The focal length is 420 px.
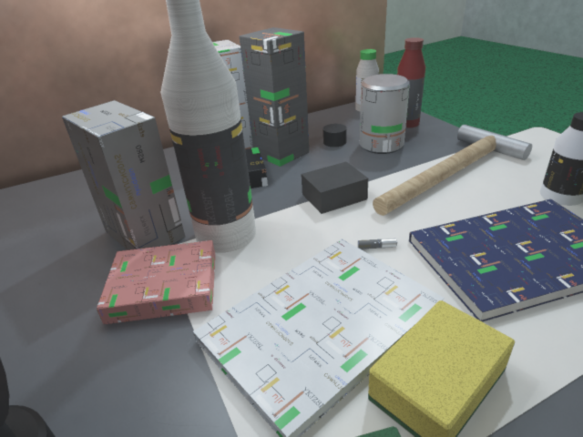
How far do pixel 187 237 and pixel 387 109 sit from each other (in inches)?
14.00

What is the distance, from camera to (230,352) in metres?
0.37

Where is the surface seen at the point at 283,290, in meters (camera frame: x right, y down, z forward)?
(-0.008, 0.072, 0.425)

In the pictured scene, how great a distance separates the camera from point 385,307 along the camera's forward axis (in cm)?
39.8

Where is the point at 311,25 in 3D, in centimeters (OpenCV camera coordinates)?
(3.7, -36.3, 80.1)

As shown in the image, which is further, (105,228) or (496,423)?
(105,228)

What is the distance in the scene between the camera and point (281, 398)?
0.33 m

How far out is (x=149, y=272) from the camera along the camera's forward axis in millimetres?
448

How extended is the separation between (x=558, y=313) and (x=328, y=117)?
22.00 inches

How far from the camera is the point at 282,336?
37.8cm

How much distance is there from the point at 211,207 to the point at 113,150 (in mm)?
115

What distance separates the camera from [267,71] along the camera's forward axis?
1.977 ft

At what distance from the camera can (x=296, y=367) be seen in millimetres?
350

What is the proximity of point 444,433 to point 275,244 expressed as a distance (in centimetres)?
28.3

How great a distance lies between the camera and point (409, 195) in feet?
1.82

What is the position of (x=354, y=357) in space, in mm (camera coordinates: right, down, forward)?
(53, 116, 355)

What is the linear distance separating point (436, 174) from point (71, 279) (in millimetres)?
479

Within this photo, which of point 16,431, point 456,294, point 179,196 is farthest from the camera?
point 179,196

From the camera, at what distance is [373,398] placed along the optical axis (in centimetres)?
33.2

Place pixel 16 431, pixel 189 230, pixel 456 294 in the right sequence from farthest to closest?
pixel 189 230, pixel 456 294, pixel 16 431

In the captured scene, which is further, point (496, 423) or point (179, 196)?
point (179, 196)

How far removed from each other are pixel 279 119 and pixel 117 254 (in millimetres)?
306
